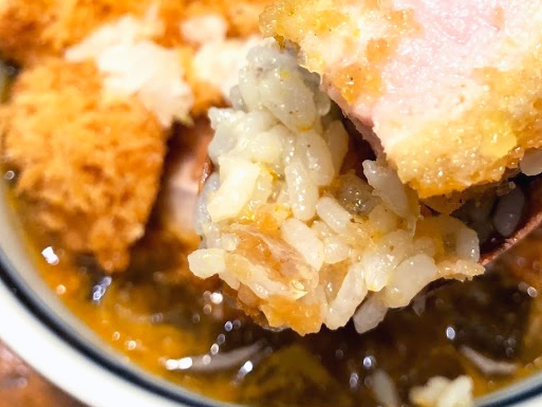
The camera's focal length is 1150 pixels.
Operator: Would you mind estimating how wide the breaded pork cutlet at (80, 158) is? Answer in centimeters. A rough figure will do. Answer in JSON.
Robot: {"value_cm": 4}
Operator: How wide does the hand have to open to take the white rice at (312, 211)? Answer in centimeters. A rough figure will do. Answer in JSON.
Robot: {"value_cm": 5}
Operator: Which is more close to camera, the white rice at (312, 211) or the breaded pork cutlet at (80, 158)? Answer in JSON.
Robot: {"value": "white rice"}
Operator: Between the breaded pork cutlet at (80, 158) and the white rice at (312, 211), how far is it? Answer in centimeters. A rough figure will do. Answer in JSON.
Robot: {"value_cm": 7}
